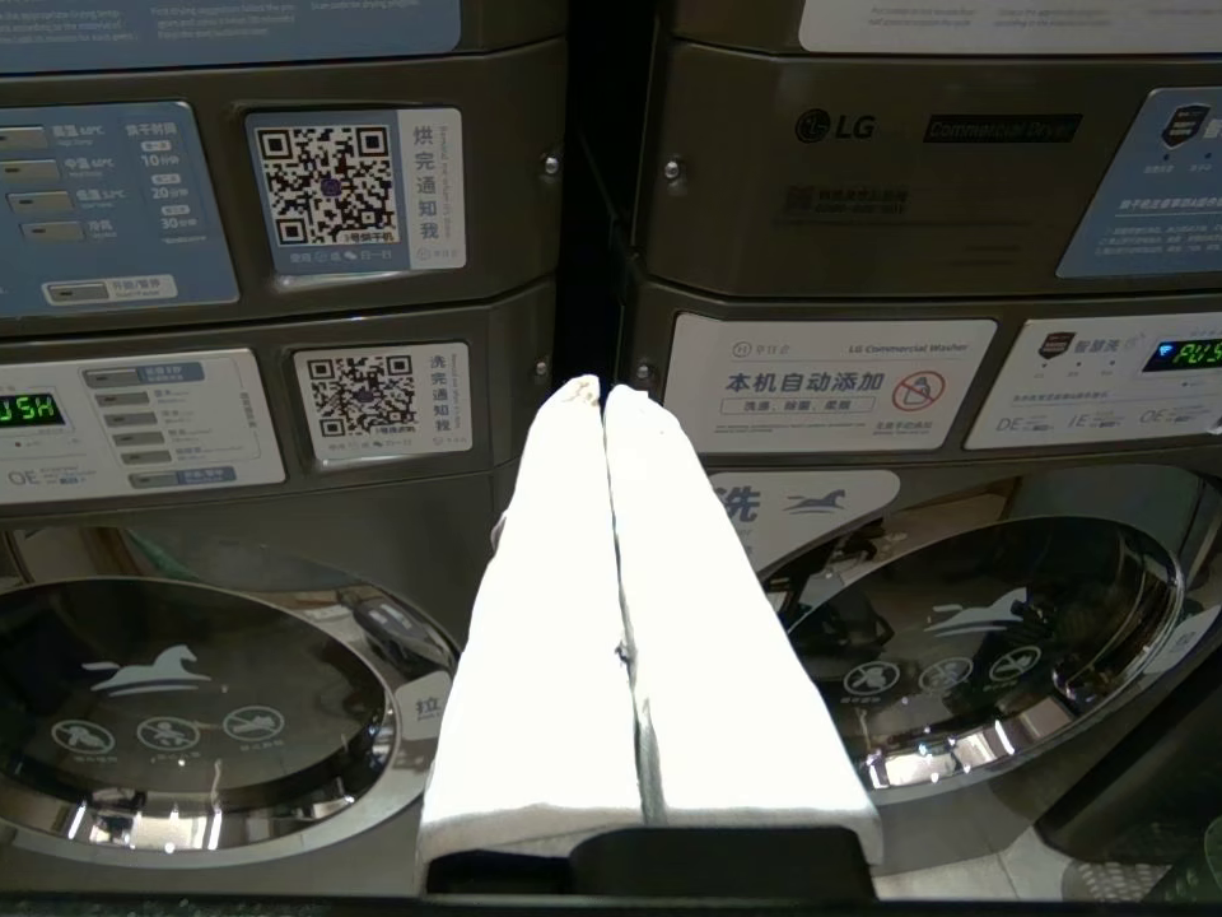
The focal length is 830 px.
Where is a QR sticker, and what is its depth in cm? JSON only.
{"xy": [329, 163], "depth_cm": 40.5}
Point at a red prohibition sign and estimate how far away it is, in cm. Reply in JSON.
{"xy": [923, 386], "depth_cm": 53.3}
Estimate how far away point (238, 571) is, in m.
0.616
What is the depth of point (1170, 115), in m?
0.413
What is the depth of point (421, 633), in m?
0.697
